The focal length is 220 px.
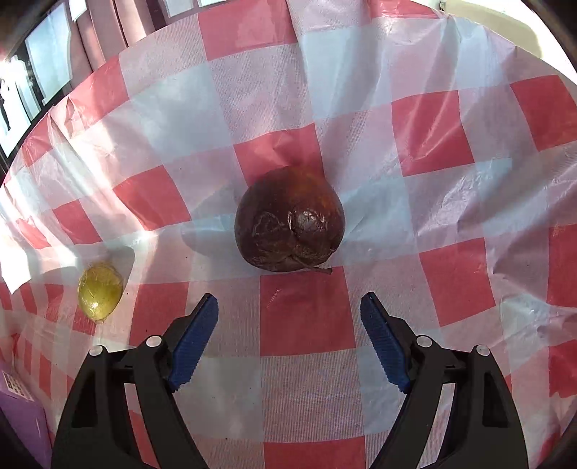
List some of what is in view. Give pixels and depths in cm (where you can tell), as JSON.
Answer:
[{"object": "red-and-white checked tablecloth", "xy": [432, 144], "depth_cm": 11.6}, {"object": "yellow fruit", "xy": [100, 291]}, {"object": "dark brown wrinkled fruit", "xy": [289, 224], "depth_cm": 10.5}]

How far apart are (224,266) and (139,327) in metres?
0.090

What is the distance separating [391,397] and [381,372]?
0.058 feet

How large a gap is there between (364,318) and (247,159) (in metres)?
0.118

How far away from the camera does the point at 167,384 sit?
2.07 inches

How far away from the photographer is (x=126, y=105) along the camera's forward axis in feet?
0.311

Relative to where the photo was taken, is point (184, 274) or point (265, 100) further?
point (184, 274)

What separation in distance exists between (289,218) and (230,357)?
0.091 metres

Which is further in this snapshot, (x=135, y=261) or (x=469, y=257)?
(x=135, y=261)

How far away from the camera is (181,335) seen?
0.074m

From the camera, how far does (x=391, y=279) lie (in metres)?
0.134

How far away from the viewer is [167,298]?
150 mm

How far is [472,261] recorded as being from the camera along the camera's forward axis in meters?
0.122

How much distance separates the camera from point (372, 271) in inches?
5.49

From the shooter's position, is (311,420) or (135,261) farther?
(135,261)

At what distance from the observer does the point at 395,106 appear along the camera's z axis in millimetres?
107

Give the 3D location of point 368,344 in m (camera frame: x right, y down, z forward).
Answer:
(0.046, 0.061, 0.113)

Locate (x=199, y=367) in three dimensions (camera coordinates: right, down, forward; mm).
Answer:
(-58, 82, 117)
